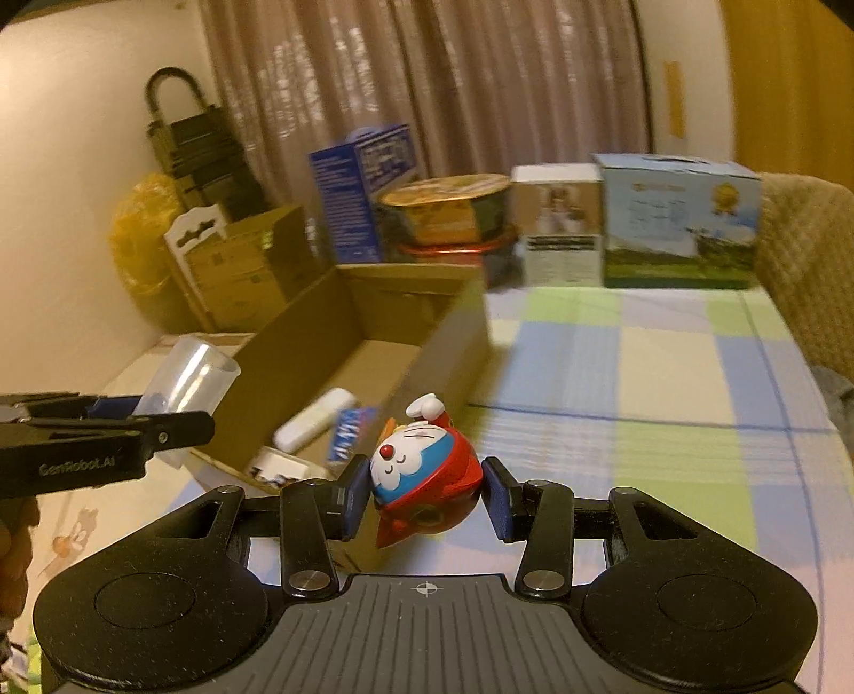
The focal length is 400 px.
- How wide is the round red-and-blue cat figurine where the fingers would close on it? (Unit: centimeters) Roughly is fine.
= 4
- Which has the lower depth value, the blue milk box at x=680, y=218 or the round red-and-blue cat figurine?
= round red-and-blue cat figurine
- Can you estimate how far the blue milk box at x=680, y=218 is from the round red-and-blue cat figurine at x=425, y=468? (Unit: centimeters) Roughly is fine.
= 58
